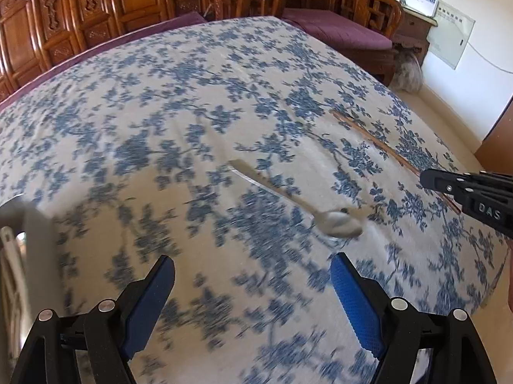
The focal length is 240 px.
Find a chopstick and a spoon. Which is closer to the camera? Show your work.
Chopstick: pixel (338, 116), depth ≈ 29.2 cm
Spoon: pixel (333, 224), depth ≈ 20.7 cm
Depths: 20.7 < 29.2
Closer to the camera: spoon
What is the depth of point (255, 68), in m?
0.359
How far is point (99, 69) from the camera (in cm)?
39.1
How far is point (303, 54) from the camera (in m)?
0.403
